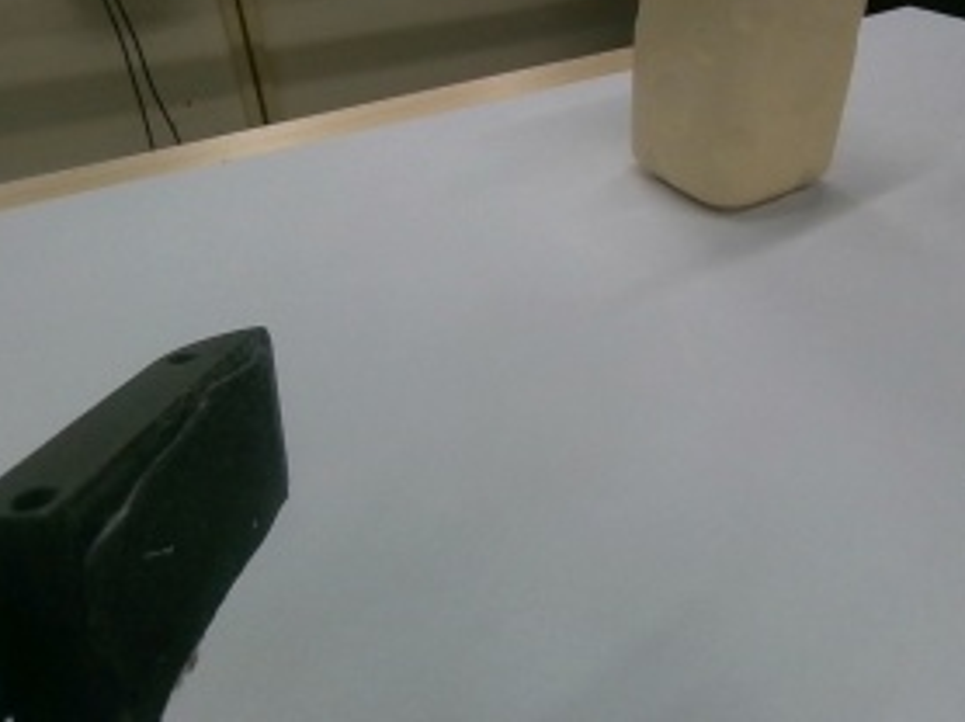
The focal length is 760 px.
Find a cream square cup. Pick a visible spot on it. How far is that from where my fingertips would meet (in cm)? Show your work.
Where the fingertips would meet: at (624, 355), depth ≈ 11.4 cm
Cream square cup: at (744, 29), depth ≈ 30.1 cm
Ahead = object depth − fingertip depth = 30.1 − 11.4 = 18.7 cm
Right of the fingertips ≈ 6.4 cm
Down from the fingertips ≈ -11.9 cm
Straight-line distance = √(ahead² + right² + down²) = √(18.7² + 6.4² + (-11.9)²) = 23.1 cm
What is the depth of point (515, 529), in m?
0.207
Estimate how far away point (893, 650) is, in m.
0.178
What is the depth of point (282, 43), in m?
1.440
